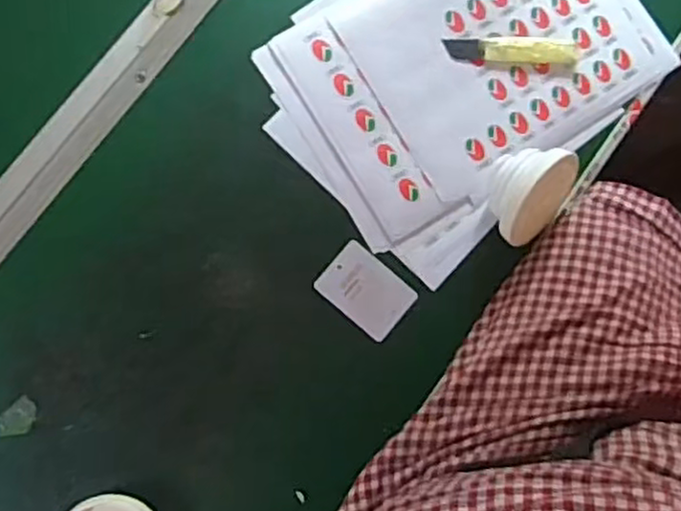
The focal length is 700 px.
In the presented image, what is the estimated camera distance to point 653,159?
3.491ft

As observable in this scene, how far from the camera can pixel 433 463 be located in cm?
50.3

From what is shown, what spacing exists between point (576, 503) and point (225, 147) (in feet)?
1.186

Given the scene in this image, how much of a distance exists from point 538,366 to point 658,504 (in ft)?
0.587

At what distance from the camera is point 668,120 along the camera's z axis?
1.039 meters

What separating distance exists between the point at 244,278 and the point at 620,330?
0.285 metres

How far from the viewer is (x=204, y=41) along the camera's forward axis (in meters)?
0.559

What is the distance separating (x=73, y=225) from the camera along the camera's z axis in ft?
1.774

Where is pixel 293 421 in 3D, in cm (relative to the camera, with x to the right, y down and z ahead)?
(-3.6, 12.8, 54.3)

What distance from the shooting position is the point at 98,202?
1.780 ft

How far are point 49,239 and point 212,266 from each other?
124mm

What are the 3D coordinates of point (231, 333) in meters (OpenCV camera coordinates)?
(-0.083, 0.060, 0.543)

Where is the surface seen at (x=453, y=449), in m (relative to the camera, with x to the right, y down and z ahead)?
(0.081, 0.138, 0.499)

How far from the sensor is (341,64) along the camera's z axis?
0.563m

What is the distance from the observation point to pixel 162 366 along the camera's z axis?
1.758 feet

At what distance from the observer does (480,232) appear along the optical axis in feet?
1.856

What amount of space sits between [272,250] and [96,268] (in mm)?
133

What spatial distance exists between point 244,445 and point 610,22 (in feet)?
1.517
